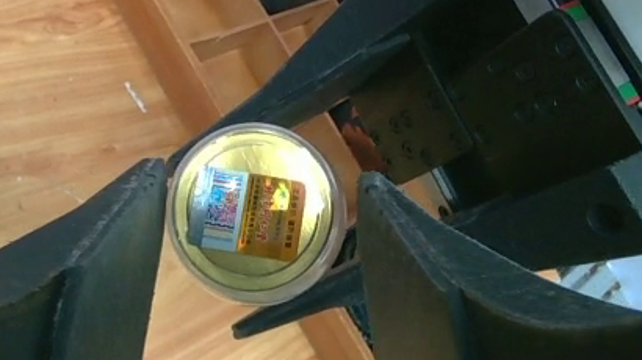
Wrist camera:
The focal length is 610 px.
fingertips—the wooden tray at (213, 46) distance? 0.327 meters.
